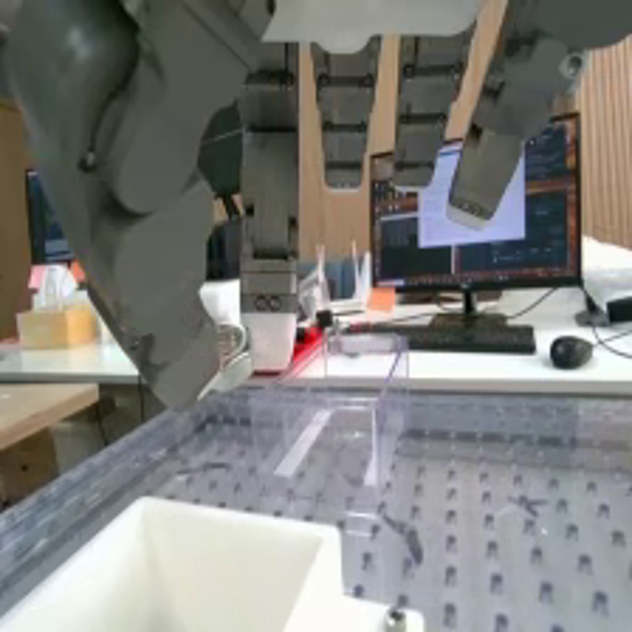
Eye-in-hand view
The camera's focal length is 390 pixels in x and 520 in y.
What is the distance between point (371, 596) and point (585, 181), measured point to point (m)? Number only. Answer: 2.498
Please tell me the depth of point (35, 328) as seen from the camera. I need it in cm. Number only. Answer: 143.0
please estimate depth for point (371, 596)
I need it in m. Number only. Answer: 0.213
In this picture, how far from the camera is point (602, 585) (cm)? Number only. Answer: 20.7
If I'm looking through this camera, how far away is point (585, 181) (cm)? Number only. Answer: 213.3
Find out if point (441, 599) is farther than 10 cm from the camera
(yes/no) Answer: yes
